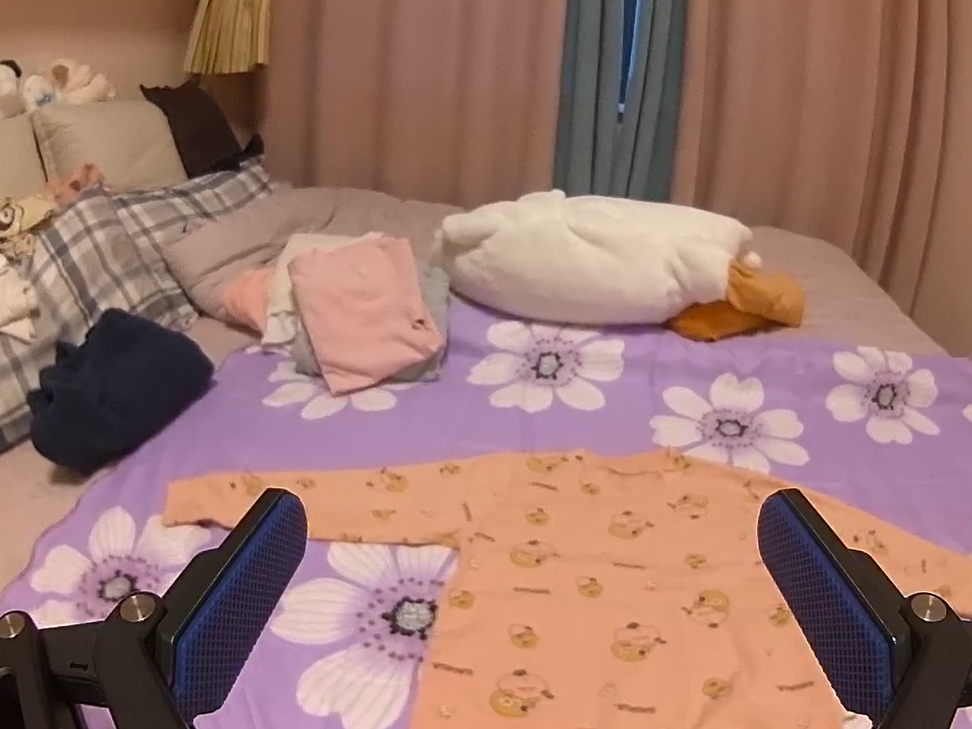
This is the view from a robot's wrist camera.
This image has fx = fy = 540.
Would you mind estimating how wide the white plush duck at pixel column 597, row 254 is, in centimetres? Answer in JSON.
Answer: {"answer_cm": 21.2}
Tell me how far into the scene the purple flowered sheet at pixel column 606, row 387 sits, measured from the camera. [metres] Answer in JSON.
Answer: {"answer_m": 0.819}
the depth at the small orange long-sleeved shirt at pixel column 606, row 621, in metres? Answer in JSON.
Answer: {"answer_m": 0.427}
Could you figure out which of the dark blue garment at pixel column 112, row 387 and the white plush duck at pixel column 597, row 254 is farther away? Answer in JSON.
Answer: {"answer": "white plush duck"}
